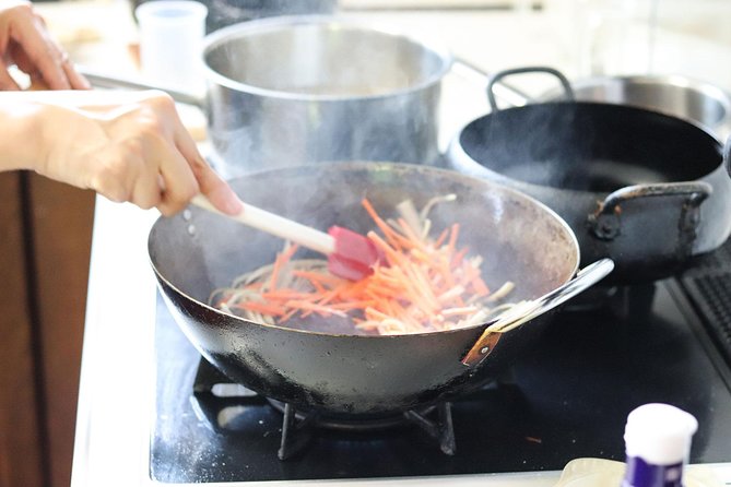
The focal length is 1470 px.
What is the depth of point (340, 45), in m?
1.338
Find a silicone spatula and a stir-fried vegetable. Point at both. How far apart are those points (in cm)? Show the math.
Silicone spatula: at (331, 245), depth ≈ 108.1 cm
Stir-fried vegetable: at (380, 295), depth ≈ 107.4 cm
Gap across the image ≈ 5.1 cm
Depth gap = 108.1 - 107.4 = 0.7 cm
Straight-line distance = sqrt(gap across the image^2 + depth gap^2) = sqrt(5.1^2 + 0.7^2) = 5.1 cm
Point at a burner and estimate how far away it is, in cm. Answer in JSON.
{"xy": [308, 422], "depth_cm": 97.9}
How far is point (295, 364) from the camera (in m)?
0.912
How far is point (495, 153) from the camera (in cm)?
120.1
